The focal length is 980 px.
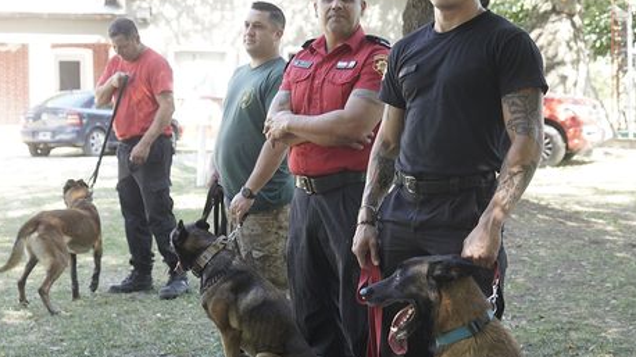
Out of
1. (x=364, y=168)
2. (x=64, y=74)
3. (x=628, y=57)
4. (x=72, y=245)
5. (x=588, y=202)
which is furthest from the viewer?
(x=64, y=74)

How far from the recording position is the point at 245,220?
18.1ft

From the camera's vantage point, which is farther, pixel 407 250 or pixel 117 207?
pixel 117 207

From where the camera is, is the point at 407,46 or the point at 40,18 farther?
the point at 40,18

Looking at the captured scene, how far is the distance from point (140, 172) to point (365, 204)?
384 centimetres

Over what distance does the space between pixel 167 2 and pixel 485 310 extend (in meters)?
25.6

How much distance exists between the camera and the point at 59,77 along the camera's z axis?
30.8m

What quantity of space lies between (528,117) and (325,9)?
4.15ft

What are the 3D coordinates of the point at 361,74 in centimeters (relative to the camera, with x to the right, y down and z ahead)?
(19, -46, 430)

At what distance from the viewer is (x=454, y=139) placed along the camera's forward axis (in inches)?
142

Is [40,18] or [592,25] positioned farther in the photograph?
[592,25]

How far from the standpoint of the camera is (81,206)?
25.9ft

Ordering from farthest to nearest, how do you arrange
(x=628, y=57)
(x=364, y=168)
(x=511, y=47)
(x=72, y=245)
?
(x=628, y=57)
(x=72, y=245)
(x=364, y=168)
(x=511, y=47)

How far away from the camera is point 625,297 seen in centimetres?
752

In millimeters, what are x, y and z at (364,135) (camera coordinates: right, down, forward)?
(202, -188, 4251)

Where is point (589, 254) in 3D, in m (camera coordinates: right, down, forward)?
(2.62, 0.74, 9.47)

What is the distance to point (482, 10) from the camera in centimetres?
369

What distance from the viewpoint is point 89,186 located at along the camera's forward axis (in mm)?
8248

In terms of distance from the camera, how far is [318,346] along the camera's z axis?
4675 mm

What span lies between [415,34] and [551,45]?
1658 cm

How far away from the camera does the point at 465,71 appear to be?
11.6 feet

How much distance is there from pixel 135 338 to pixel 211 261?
1559 mm

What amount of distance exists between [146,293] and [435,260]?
4842mm
